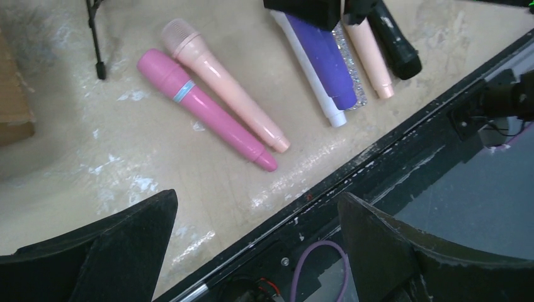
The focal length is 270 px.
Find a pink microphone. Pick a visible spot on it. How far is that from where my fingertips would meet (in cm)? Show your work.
Where the fingertips would meet: at (257, 197), depth ≈ 14.8 cm
Pink microphone: at (164, 72), depth ≈ 34.2 cm
Forward = object depth - fingertip depth = 34.2 - 14.8 = 19.4 cm
Right of the fingertips ≈ -12.7 cm
Down from the fingertips ≈ -12.5 cm
Distance = √(forward² + right² + down²) = √(19.4² + (-12.7)² + (-12.5)²) = 26.3 cm
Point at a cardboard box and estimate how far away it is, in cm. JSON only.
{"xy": [12, 125], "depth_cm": 26.1}
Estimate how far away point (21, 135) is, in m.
0.320
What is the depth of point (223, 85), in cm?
37.1
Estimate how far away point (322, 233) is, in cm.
45.9
